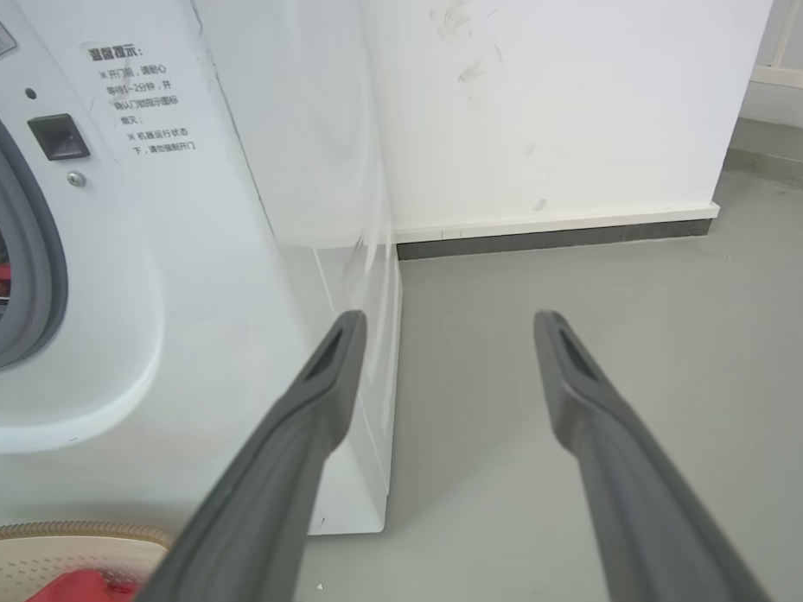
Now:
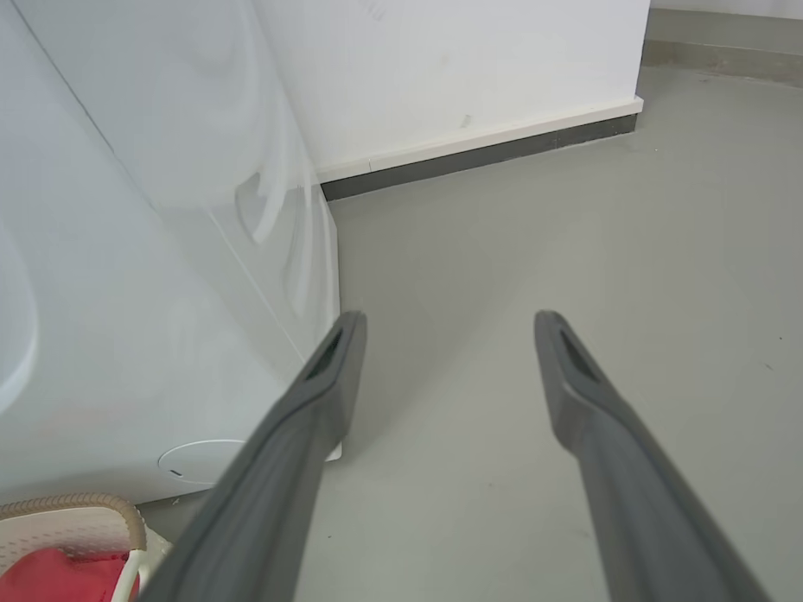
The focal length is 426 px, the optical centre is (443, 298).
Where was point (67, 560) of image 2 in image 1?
[105, 585]
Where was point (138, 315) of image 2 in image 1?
[247, 373]
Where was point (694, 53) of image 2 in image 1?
[772, 165]
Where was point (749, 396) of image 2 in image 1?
out of view
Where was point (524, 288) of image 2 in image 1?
hidden
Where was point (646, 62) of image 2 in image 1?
[725, 168]
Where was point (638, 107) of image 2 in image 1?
[713, 213]
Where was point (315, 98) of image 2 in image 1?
[406, 167]
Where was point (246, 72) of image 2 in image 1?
[361, 148]
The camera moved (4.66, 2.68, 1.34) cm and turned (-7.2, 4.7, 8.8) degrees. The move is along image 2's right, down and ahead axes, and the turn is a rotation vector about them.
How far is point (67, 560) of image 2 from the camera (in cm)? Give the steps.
In image 1: (105, 585)
Lens distortion: too large to triangulate
Depth ≈ 40.4 cm
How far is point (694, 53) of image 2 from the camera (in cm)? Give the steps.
In image 1: (772, 165)
Lens distortion: too large to triangulate
Depth ≈ 108.5 cm
